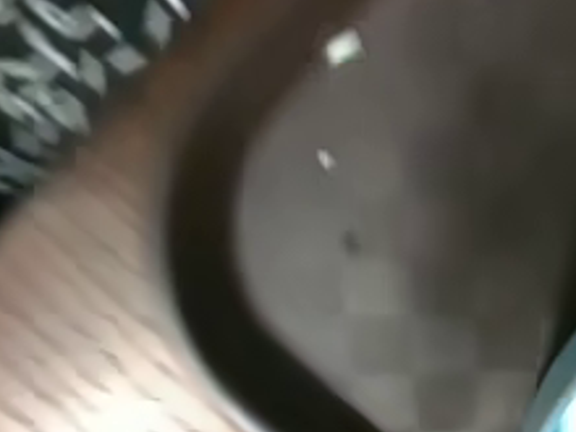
range to point <469, 242> = 16.7 cm
point <354, 420>–point <564, 74> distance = 8.0 cm
range to point <425, 265> = 16.8 cm
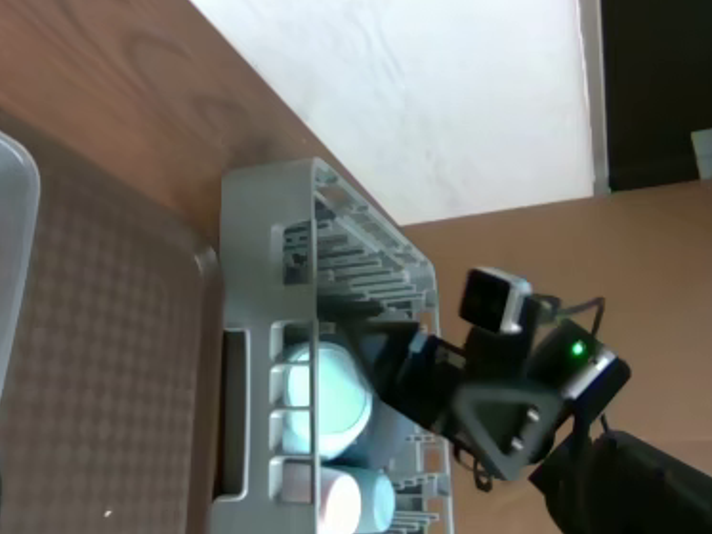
range to the rack at <266, 283> = 57.9 cm
the rack at <266, 283>–point <333, 420> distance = 14.0 cm
range to point <682, 191> = 106.4 cm
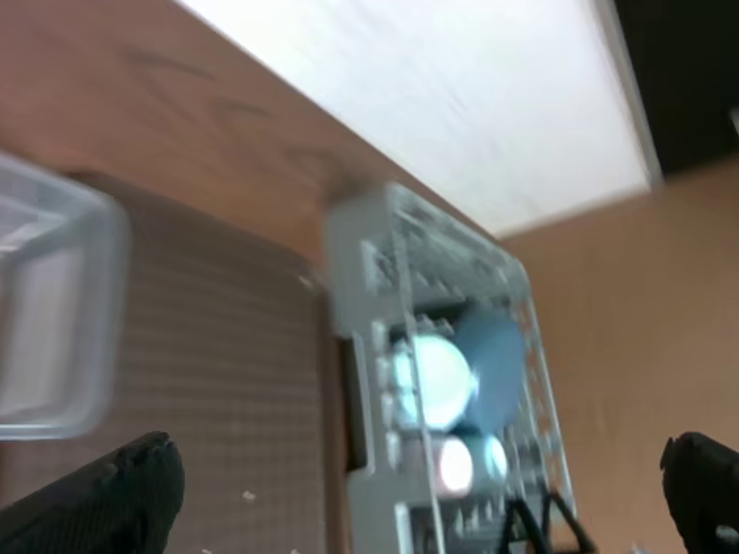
range to point <564, 398> = 101.4 cm
point <210, 247>–the brown tray at <212, 406> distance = 14.3 cm
range to point <275, 515> = 45.8 cm
